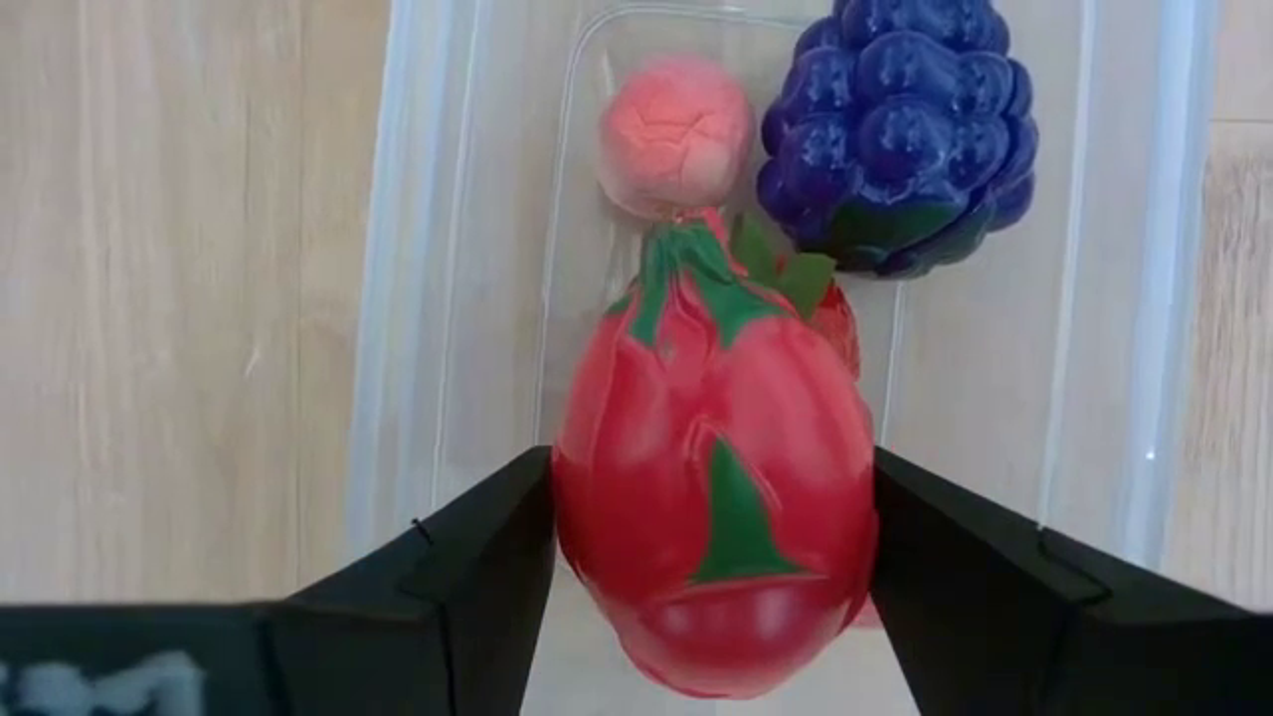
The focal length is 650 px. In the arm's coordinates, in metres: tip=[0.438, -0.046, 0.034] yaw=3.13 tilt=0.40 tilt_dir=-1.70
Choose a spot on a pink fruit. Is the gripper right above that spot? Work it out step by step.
Pink fruit: at (673, 136)
Spot straight below the gripper: (701, 473)
Error right in the picture ≈ -0.004 m
Error up in the picture ≈ 0.061 m
Picture right, in the arm's axes = (cos(yaw), sin(yaw)) = (cos(3.13), sin(3.13)) = (-1.000, 0.012)
Picture up, in the arm's axes = (-sin(yaw), cos(yaw)) = (-0.012, -1.000)
Move = error right * picture right + error up * picture up = -0.004 * (-1.000, 0.012) + 0.061 * (-0.012, -1.000) = (0.003, -0.061) m
Goal = tip + move = (0.438, -0.046) + (0.003, -0.061) = (0.441, -0.107) m
Length of the move = sqrt(0.003^2 + (-0.061)^2) = 0.061 m
Lined up (within 0.02 m)? 0.061 >= 0.02, so no
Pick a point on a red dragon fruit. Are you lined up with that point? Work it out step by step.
Red dragon fruit: at (713, 508)
Spot straight below the gripper: (701, 473)
Error right in the picture ≈ -0.003 m
Error up in the picture ≈ 0.000 m
Picture right, in the arm's axes = (cos(yaw), sin(yaw)) = (cos(3.13), sin(3.13)) = (-1.000, 0.012)
Picture up, in the arm's axes = (-sin(yaw), cos(yaw)) = (-0.012, -1.000)
Move = error right * picture right + error up * picture up = -0.003 * (-1.000, 0.012) + 0.000 * (-0.012, -1.000) = (0.003, 0.000) m
Goal = tip + move = (0.438, -0.046) + (0.003, 0.000) = (0.441, -0.046) m
Length of the move = sqrt(0.003^2 + 0.000^2) = 0.003 m
Lined up (within 0.02 m)? 0.003 < 0.02, so yes
